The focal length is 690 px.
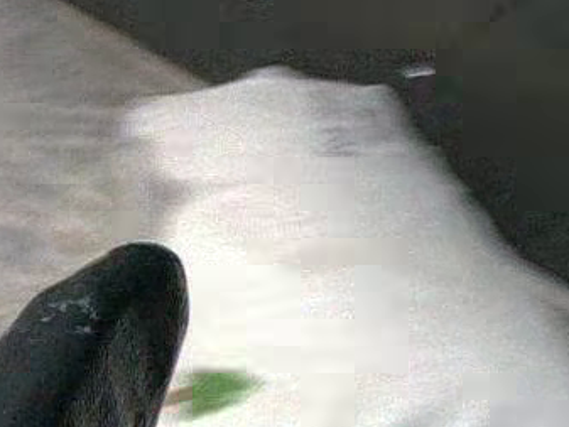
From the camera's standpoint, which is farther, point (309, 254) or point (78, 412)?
point (309, 254)

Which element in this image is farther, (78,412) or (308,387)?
(308,387)

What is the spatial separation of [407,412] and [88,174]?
57.5 centimetres

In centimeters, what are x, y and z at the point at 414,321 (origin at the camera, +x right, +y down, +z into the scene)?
(8.5, 7.1, 44.3)

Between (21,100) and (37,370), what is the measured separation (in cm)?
100.0

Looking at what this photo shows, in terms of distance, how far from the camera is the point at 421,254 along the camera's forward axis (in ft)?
1.621

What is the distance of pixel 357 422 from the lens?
39.7cm

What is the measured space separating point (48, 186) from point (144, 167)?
0.693 feet

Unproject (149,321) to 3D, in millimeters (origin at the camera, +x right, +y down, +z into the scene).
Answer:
(-17, 14, 87)

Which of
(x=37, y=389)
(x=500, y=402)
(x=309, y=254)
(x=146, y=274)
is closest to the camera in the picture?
(x=37, y=389)

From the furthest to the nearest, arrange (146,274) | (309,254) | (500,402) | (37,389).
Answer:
(309,254) → (500,402) → (146,274) → (37,389)

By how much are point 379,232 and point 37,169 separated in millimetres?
511

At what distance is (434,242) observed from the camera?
51.1 cm

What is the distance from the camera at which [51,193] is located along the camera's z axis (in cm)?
82.5

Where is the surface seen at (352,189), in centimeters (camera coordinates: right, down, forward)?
(5.4, -1.8, 54.9)

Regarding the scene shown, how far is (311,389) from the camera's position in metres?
0.412

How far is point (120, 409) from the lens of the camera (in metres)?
0.078

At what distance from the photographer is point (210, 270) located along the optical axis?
49.9 cm

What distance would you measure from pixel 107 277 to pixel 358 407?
342 millimetres

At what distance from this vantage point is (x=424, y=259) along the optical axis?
49.1cm

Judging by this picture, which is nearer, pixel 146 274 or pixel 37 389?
pixel 37 389

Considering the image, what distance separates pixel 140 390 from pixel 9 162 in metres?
0.845

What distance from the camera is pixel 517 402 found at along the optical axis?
1.336 ft
